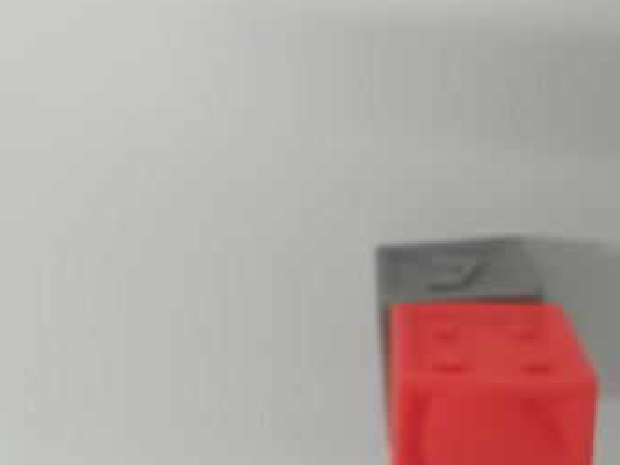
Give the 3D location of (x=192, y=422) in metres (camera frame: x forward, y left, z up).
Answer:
(0.371, 0.046, -0.074)

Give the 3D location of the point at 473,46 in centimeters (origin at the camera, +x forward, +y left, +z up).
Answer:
(31.8, -5.7, 6.5)

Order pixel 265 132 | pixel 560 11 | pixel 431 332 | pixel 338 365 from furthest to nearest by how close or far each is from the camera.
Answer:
pixel 338 365 > pixel 265 132 > pixel 560 11 > pixel 431 332

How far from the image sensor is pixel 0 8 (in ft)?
1.071

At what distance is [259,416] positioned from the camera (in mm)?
368

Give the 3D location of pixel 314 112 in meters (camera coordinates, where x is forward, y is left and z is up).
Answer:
(0.330, -0.002, 0.043)

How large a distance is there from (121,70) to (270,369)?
12.6cm

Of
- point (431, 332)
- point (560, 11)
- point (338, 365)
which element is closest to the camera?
point (431, 332)

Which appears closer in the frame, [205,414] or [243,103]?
[243,103]

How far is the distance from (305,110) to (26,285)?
0.411 feet

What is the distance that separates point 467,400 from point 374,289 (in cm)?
11.5

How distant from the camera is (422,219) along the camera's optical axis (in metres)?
0.339

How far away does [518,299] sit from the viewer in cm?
29.0

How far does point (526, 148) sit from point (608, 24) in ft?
0.169

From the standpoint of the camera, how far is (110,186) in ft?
1.129

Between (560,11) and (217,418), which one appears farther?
(217,418)

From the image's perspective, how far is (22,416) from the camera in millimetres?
375

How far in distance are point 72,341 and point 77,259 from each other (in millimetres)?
33

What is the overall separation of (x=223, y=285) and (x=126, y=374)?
53 millimetres

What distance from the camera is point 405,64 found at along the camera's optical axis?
322 millimetres

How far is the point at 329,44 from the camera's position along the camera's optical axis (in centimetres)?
32.2

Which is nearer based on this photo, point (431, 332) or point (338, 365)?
point (431, 332)

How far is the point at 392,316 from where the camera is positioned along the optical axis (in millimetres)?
285
